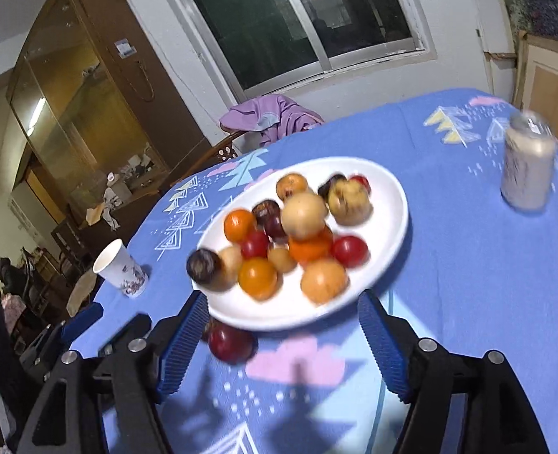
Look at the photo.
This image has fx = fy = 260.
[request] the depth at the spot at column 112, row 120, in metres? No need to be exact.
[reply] 1.13 metres
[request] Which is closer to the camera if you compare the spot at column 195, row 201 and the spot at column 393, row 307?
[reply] the spot at column 393, row 307
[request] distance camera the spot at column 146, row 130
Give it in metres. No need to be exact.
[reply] 1.05 metres
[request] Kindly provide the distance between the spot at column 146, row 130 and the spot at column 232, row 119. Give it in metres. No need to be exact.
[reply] 0.42 metres
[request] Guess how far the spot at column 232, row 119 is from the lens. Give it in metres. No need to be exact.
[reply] 1.10 metres
